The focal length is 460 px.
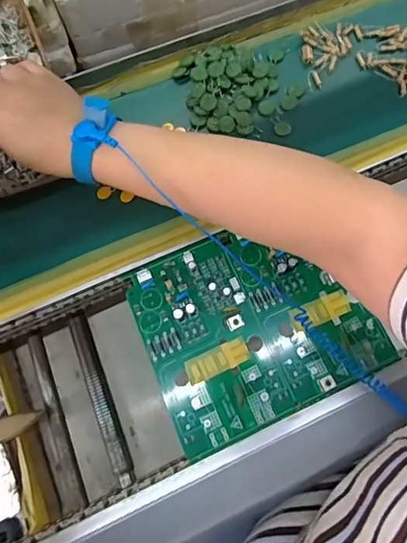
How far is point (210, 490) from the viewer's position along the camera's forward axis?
38.5cm

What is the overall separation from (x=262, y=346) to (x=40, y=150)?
24.5cm

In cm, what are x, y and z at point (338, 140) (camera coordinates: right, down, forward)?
(13.5, -13.2, 44.5)

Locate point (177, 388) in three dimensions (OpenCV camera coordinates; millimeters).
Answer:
(-21, 94, 406)

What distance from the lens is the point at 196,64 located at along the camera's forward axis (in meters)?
0.452

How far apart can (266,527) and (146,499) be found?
0.094m

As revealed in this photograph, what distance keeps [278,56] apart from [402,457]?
1.261ft

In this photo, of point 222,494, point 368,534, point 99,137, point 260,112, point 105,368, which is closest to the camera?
point 368,534

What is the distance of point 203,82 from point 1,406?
1.248ft

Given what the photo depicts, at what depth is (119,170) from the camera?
1.117ft

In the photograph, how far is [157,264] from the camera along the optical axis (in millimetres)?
428

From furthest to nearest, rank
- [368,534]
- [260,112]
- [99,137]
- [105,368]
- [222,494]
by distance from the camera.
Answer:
[105,368], [260,112], [222,494], [99,137], [368,534]

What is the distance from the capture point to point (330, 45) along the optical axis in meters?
0.470

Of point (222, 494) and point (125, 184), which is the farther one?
point (222, 494)

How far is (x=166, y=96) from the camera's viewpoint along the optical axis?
0.527 m

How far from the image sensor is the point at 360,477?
1.020ft

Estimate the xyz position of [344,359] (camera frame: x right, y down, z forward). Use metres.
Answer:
(0.120, 0.072, 0.405)

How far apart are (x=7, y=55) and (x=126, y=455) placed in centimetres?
39.0

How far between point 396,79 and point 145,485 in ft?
1.459

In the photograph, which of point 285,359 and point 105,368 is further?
point 105,368

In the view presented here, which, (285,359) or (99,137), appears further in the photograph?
(285,359)

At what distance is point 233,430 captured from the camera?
0.398 m

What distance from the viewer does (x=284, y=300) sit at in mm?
419
